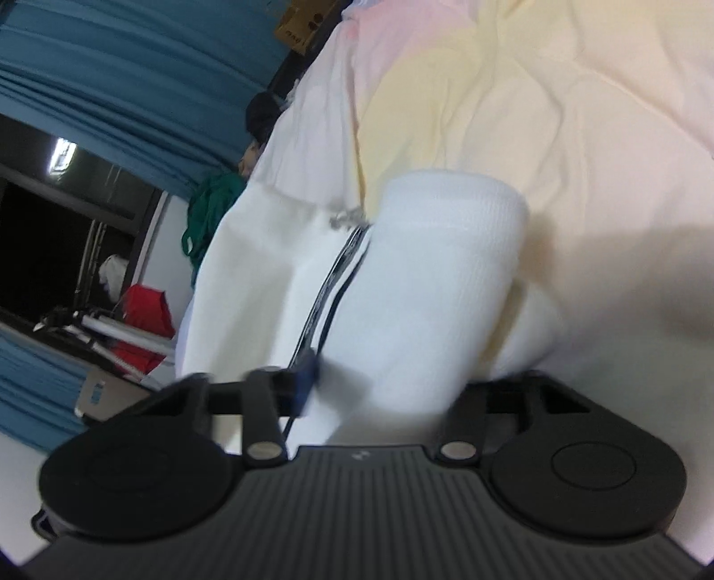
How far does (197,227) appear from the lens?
3.983ft

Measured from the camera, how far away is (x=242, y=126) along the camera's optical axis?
1.435 meters

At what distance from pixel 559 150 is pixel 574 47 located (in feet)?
0.269

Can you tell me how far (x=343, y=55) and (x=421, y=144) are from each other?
11.64 inches

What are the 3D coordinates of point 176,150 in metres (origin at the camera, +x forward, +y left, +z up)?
(1.309, 0.890, 0.621)

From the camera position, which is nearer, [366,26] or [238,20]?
[366,26]

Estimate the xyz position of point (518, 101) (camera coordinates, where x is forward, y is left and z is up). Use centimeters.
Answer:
(16.1, -9.1, 10.7)

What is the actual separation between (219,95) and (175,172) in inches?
17.52

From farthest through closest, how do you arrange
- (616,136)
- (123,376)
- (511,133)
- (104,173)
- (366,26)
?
(104,173) > (123,376) > (366,26) > (511,133) > (616,136)

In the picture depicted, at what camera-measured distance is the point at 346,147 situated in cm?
30.8

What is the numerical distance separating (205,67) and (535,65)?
1.694 meters

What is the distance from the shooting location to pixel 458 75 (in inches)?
8.33

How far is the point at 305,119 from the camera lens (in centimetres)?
42.2

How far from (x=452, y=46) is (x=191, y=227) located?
1272 millimetres

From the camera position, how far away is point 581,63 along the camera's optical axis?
126mm

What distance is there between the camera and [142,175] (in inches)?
48.10

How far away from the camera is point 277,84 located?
1.370 meters

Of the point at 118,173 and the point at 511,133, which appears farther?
the point at 118,173

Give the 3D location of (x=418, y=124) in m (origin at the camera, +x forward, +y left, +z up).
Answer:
(0.233, -0.042, 0.120)

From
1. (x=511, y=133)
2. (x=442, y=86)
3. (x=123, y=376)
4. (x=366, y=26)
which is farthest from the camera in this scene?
(x=123, y=376)

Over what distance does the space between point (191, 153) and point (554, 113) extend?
5.262 ft

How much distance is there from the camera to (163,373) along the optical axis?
1282 millimetres

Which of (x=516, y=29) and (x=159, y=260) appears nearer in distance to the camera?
(x=516, y=29)
